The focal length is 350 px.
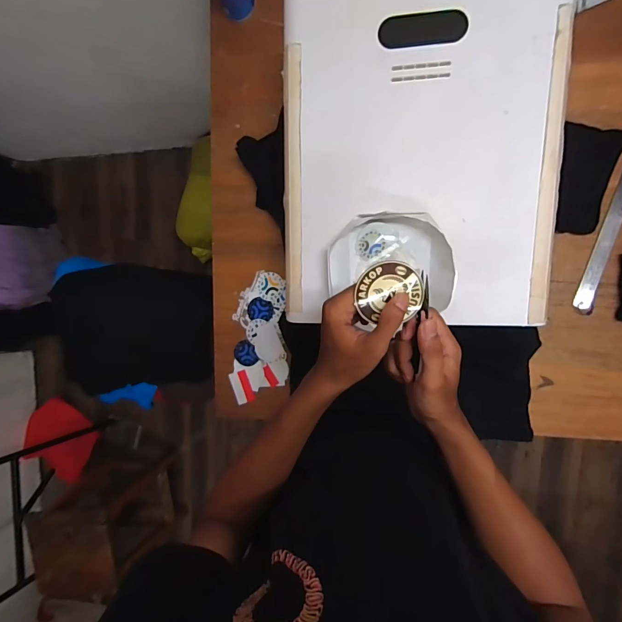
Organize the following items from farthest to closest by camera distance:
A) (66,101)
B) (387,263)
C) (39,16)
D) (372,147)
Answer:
(66,101) > (39,16) > (372,147) > (387,263)

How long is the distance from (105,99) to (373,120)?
59.75 inches

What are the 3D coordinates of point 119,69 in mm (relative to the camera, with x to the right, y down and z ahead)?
(-760, -949, 1461)

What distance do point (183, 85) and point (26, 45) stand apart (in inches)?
21.01

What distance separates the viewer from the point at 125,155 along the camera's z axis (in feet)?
5.734

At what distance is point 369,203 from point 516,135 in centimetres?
22.3

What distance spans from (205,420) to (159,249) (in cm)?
86.0

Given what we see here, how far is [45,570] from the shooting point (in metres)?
1.185

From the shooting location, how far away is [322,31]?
55.8cm

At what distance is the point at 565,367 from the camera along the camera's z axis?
67.7cm

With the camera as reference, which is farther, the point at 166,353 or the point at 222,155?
the point at 166,353

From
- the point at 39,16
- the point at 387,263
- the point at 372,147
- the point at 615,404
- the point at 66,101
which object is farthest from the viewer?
the point at 66,101

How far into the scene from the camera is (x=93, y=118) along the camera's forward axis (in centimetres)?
162.7

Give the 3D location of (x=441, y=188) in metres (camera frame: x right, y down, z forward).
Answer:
(0.194, -0.180, 0.538)

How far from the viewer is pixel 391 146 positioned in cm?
54.7

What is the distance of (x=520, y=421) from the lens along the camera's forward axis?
26.13 inches

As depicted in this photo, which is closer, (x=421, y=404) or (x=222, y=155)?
(x=421, y=404)

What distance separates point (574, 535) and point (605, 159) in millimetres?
1560

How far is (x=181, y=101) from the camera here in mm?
1615

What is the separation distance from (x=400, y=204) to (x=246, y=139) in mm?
369

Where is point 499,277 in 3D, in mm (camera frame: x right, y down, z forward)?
(283, -48, 531)

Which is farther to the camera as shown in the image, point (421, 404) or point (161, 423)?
point (161, 423)

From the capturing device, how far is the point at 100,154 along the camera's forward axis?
176.7cm
